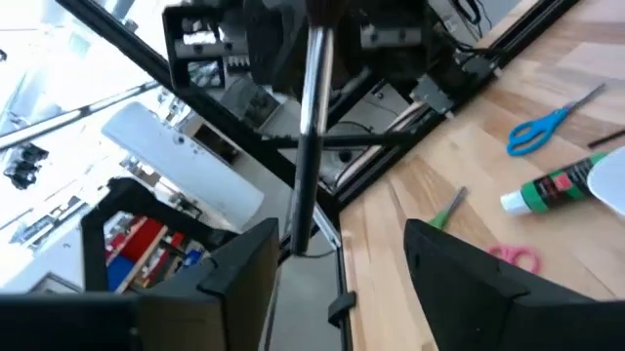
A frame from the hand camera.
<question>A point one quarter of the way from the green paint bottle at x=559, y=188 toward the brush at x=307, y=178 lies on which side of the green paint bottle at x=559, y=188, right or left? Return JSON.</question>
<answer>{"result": "left"}</answer>
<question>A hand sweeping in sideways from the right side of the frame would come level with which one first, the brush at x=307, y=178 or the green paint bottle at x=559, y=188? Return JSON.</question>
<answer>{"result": "the green paint bottle"}</answer>
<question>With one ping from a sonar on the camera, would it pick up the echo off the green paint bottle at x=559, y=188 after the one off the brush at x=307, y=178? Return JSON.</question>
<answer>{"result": "yes"}</answer>
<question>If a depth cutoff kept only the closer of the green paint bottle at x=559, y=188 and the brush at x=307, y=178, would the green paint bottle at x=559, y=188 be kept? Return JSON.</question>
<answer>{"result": "no"}</answer>
